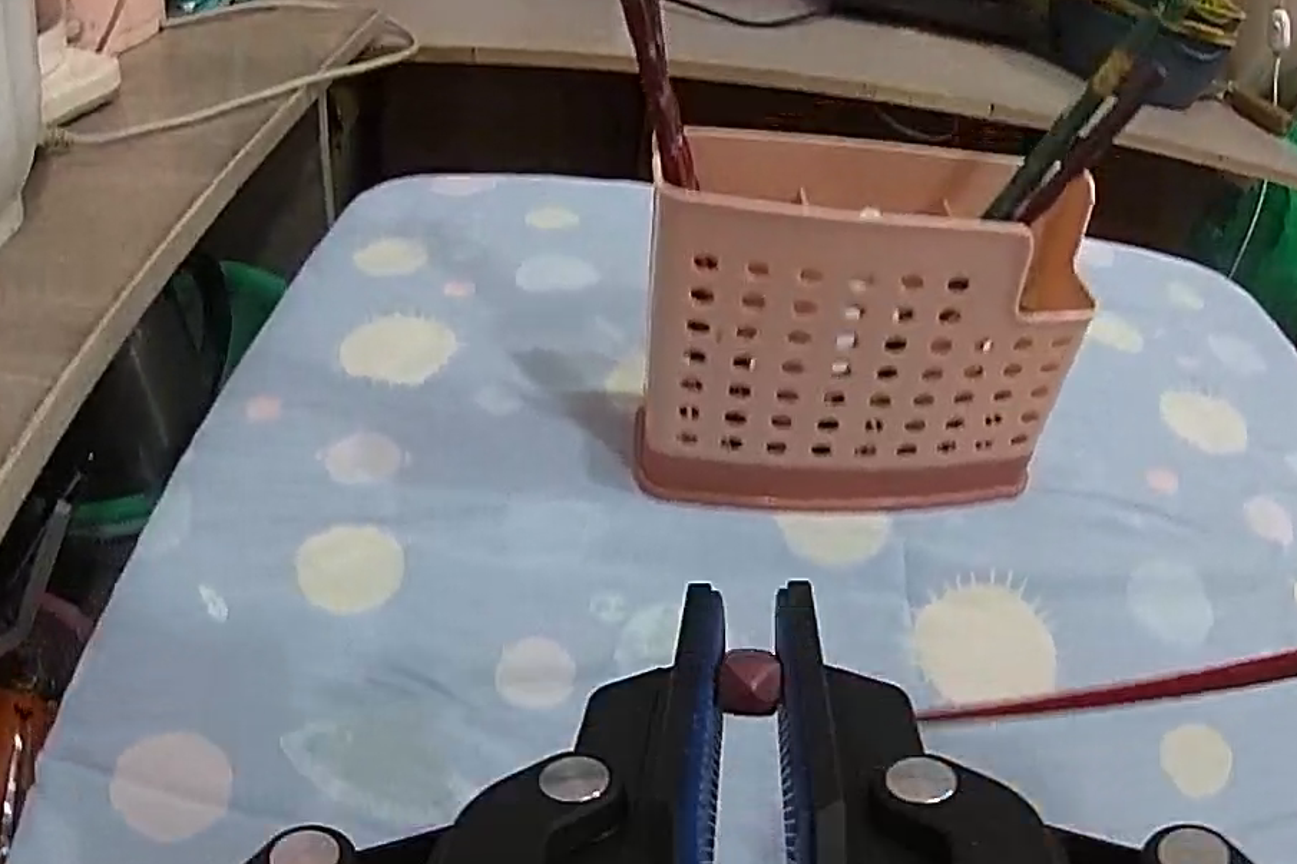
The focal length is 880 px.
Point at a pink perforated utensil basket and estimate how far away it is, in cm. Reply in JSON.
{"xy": [853, 344], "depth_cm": 34.0}
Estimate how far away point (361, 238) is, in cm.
51.7
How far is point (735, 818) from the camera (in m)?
0.27
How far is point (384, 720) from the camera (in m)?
0.28
